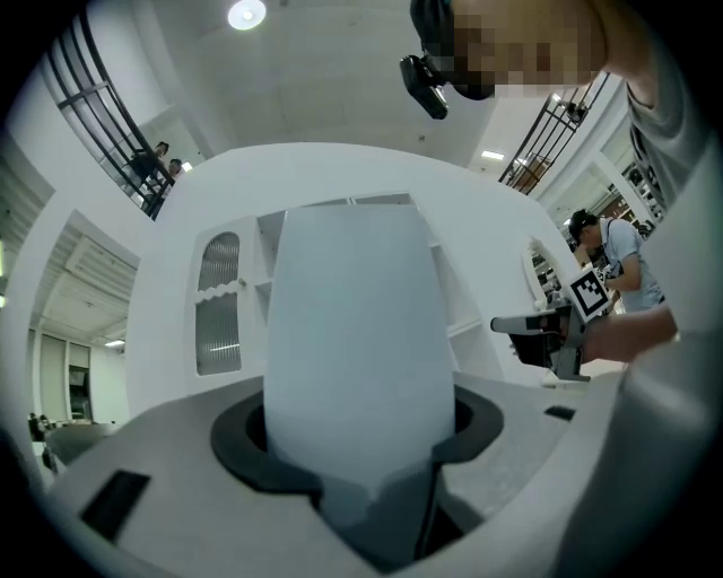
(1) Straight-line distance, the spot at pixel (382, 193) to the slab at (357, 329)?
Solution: 76.8cm
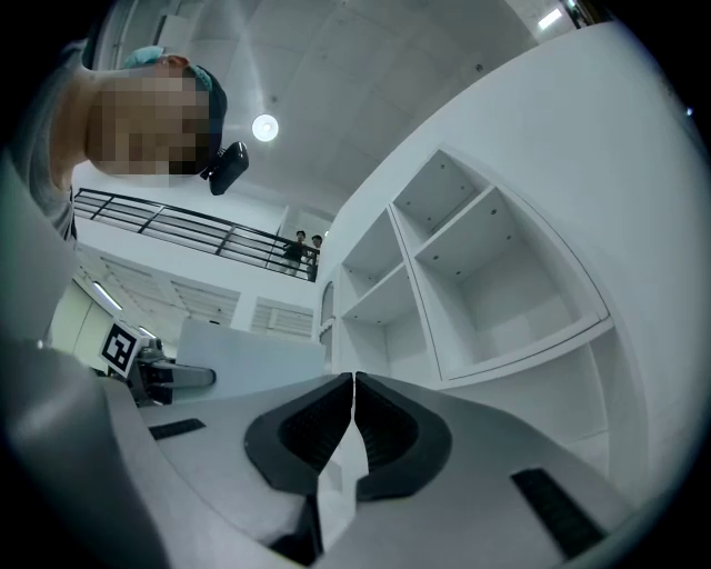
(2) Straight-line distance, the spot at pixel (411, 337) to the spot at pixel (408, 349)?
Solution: 5.2cm
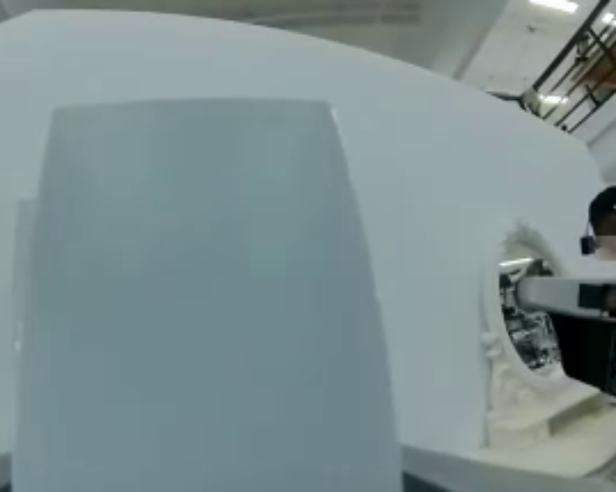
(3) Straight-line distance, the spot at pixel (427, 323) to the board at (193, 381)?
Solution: 142.4cm
